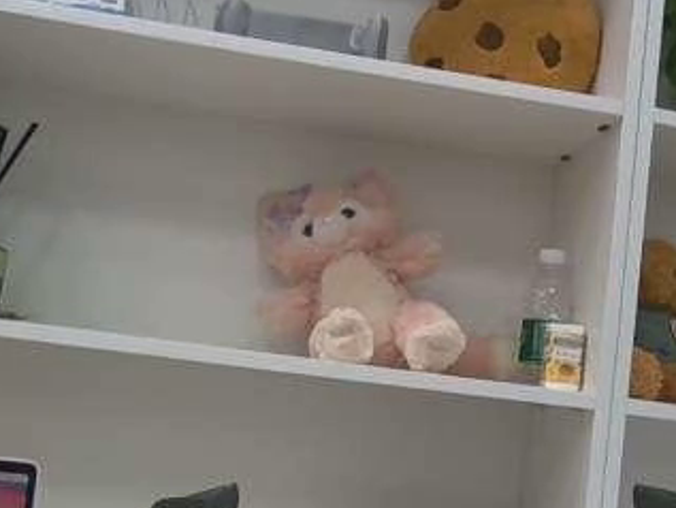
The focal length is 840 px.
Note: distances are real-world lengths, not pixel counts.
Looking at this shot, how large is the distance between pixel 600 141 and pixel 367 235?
0.314 m

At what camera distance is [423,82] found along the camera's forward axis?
954 millimetres

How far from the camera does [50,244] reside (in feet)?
3.704

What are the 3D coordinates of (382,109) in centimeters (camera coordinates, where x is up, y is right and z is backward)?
(18.0, 5.8, -106.5)

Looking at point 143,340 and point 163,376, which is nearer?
point 143,340

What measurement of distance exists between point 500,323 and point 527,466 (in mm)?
201

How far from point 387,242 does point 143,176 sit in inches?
13.42

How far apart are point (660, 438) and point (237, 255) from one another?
65.1 centimetres

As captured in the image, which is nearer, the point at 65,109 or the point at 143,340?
the point at 143,340

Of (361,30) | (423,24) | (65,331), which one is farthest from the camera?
(423,24)

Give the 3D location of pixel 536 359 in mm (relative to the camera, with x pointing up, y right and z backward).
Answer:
(-131, 245, -1014)

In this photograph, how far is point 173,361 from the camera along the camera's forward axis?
1114 millimetres

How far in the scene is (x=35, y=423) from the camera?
3.589 ft

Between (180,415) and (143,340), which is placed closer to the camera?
(143,340)

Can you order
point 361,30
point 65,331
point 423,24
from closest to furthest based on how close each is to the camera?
point 65,331 → point 361,30 → point 423,24

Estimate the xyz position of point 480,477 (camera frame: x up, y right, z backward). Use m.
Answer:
(-0.309, 0.198, -1.130)

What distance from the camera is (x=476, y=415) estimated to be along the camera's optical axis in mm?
1138

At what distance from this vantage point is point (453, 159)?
1.190 meters

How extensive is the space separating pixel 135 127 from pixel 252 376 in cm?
37.1

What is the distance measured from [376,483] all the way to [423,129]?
0.479m

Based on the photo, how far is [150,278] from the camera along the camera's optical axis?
1.132 m

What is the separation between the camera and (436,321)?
957 mm

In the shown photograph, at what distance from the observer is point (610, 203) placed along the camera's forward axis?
97.3 cm
